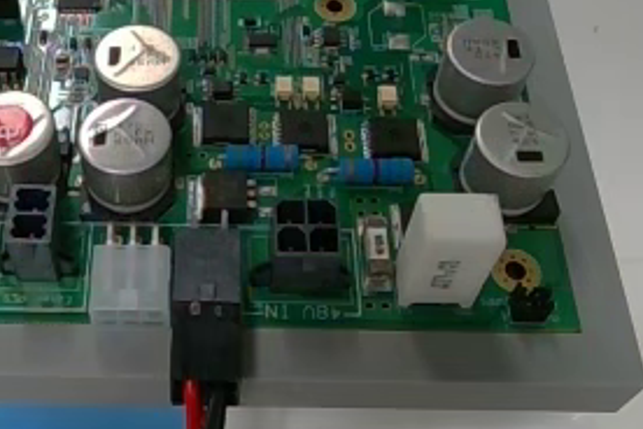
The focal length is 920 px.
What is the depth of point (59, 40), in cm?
20.8
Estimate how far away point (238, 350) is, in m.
0.156
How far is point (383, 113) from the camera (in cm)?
19.7
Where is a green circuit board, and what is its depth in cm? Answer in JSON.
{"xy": [348, 54], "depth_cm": 20.6}
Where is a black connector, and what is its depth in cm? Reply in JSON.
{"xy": [208, 287], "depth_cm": 16.0}
